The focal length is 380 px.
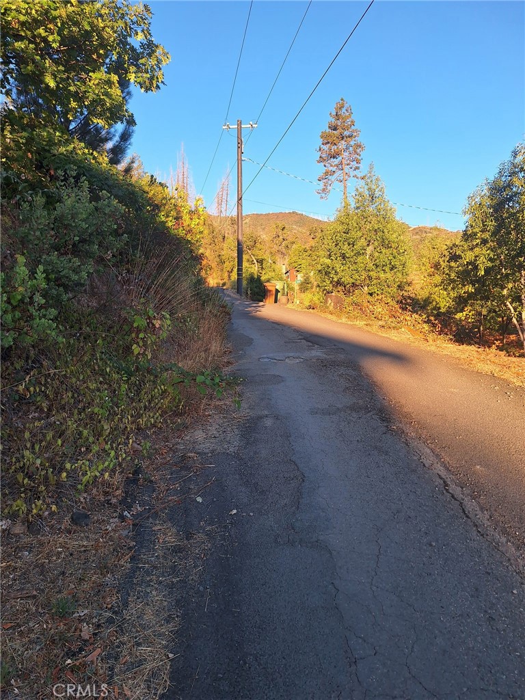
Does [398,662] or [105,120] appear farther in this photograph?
[105,120]

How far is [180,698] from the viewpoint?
162 centimetres

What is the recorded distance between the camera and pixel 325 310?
1748cm

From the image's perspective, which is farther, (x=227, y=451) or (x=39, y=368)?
(x=227, y=451)

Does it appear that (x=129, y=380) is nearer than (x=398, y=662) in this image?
No

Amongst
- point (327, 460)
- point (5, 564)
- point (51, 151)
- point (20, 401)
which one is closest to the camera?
point (5, 564)

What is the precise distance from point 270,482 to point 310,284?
23210mm

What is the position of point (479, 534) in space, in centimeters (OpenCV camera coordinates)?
(148, 126, 263)

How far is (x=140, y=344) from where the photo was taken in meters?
3.98

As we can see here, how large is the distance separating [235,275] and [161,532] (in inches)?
1476

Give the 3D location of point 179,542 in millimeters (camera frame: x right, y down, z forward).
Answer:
(-551, 1277, 2555)

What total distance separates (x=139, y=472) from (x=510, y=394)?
5.11 meters

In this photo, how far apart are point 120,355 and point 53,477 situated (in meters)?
1.60

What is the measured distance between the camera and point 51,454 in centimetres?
284

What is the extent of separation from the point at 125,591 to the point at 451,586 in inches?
71.9

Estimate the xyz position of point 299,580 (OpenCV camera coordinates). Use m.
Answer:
(0.22, 1.33, 2.23)

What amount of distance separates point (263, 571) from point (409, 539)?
1.00 metres

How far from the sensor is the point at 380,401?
5.32 meters

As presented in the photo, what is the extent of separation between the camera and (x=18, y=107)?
17.6ft

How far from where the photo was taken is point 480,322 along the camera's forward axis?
9.70m

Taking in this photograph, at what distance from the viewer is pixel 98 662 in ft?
5.63

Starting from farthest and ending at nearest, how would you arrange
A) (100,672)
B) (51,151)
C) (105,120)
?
(105,120), (51,151), (100,672)

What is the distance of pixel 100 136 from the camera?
8578mm
